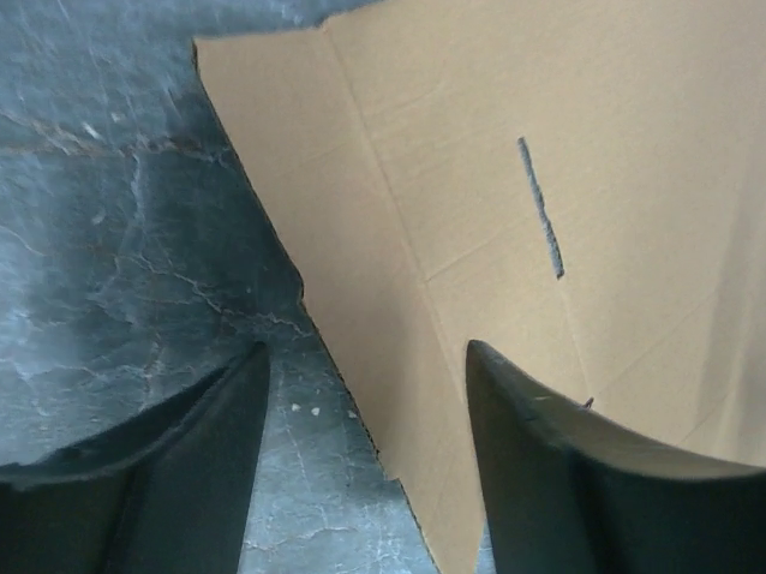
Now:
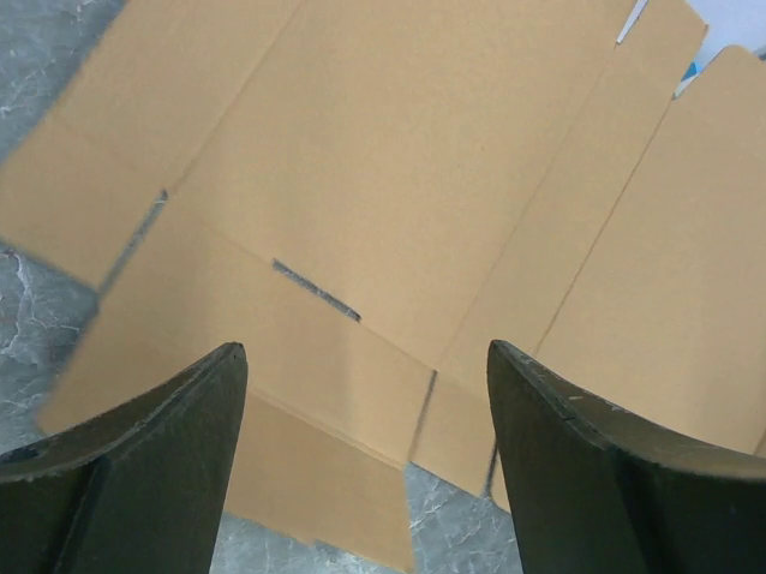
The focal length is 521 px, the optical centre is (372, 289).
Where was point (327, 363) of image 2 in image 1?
hidden
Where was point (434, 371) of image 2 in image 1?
hidden
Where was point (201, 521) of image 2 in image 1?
on the gripper
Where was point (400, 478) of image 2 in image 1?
hidden
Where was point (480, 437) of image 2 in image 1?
hidden
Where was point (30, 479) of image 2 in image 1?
on the gripper
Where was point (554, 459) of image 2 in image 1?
on the gripper
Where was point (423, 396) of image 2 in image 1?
hidden
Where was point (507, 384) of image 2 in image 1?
on the gripper
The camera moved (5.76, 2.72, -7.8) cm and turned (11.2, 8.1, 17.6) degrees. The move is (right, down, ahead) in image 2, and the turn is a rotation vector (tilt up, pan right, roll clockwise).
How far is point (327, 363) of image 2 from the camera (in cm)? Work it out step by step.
Match in image 1: hidden, so can't triangulate
Depth ≈ 27.7 cm
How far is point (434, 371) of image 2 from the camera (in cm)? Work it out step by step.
Match in image 1: hidden, so can't triangulate
Depth ≈ 32.0 cm
